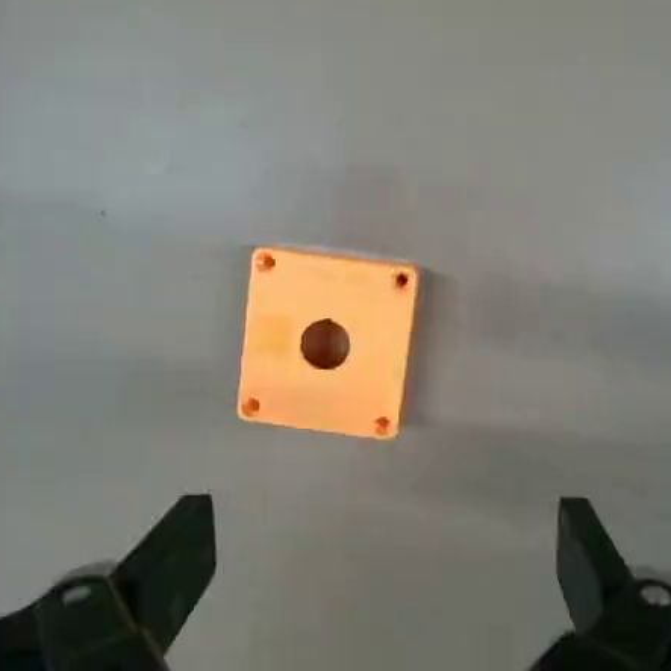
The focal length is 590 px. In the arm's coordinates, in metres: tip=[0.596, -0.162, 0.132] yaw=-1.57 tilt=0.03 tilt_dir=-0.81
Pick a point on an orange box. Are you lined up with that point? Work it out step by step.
Orange box: at (296, 383)
Going straight down, the gripper lands at: (399, 408)
Error right in the picture ≈ -0.044 m
Error up in the picture ≈ 0.011 m
Picture right, in the arm's axes = (cos(yaw), sin(yaw)) = (cos(-1.57), sin(-1.57)) = (0.001, -1.000)
Picture up, in the arm's axes = (-sin(yaw), cos(yaw)) = (1.000, 0.001)
Move = error right × picture right + error up × picture up = -0.044 × (0.001, -1.000) + 0.011 × (1.000, 0.001) = (0.011, 0.044) m
Target = tip + move = (0.596, -0.162) + (0.011, 0.044) = (0.607, -0.118) m
Distance to move = √(0.011² + 0.044²) = 0.045 m
Lined up (within 0.02 m)? 0.045 ≥ 0.02, so no
